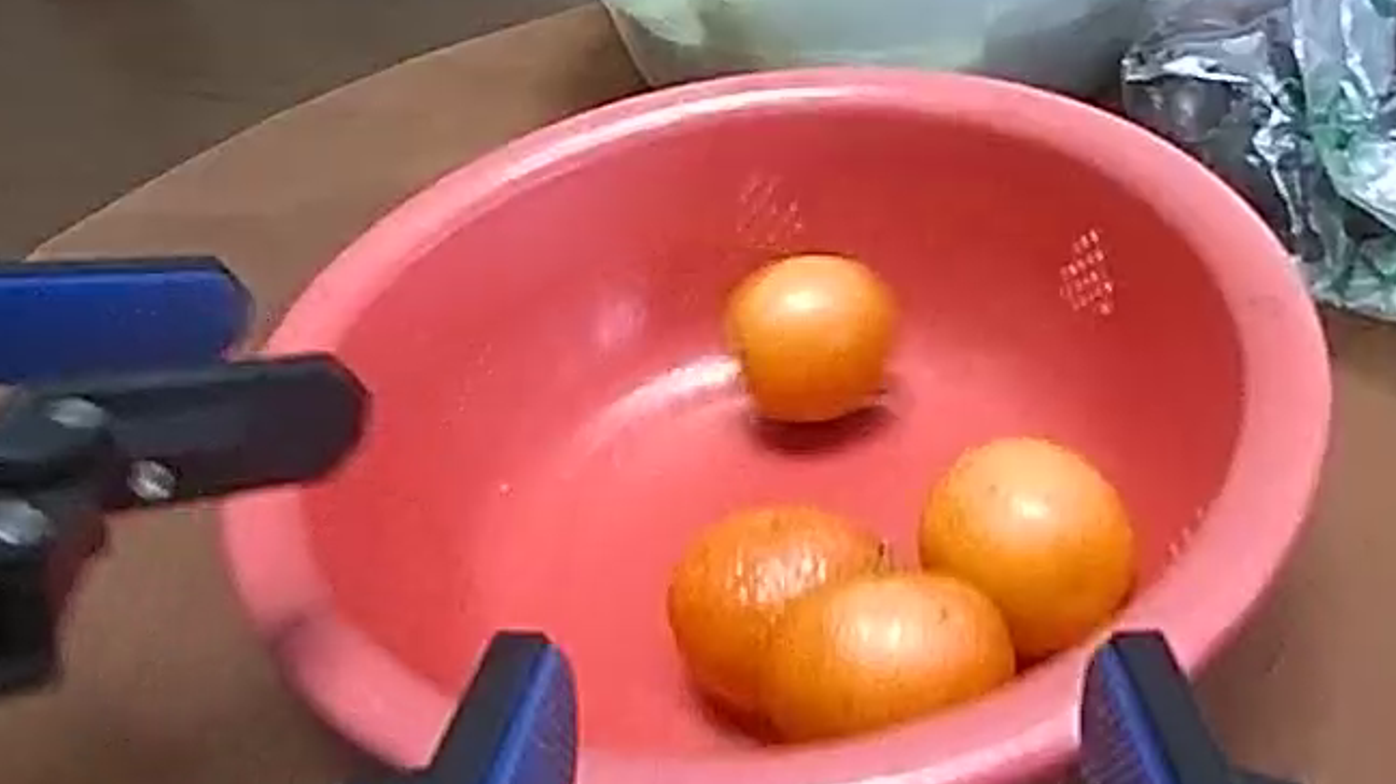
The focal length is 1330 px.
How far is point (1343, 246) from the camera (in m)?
0.297
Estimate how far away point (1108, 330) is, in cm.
27.3
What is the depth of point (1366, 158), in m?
0.275
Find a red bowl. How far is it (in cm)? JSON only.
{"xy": [524, 326], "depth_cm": 29.2}
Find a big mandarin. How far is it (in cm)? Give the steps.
Pixel: (752, 561)
Edges: (685, 666), (826, 509)
Span in pixels = √((826 − 685)² + (666 − 509)²) = 211 px
Physical span ≈ 3.7 cm
Depth = focal length × physical span / span in pixels = 1330 × 3.7 / 211 = 23.3 cm
